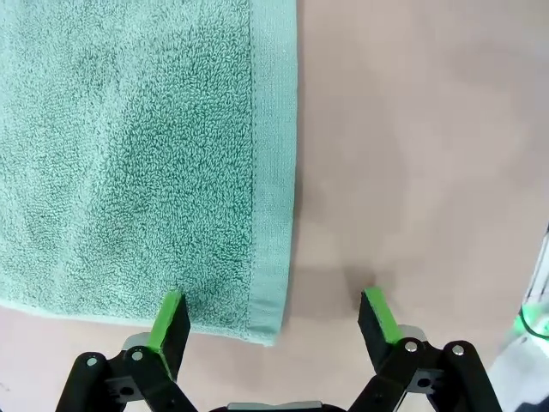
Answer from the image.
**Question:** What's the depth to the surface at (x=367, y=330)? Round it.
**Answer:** ~12 centimeters

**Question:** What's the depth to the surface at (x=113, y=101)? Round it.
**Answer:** ~12 centimeters

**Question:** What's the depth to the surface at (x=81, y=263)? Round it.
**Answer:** ~15 centimeters

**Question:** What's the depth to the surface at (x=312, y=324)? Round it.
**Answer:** ~15 centimeters

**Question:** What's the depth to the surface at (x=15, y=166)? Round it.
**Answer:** ~13 centimeters

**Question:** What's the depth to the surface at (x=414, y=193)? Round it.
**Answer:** ~13 centimeters

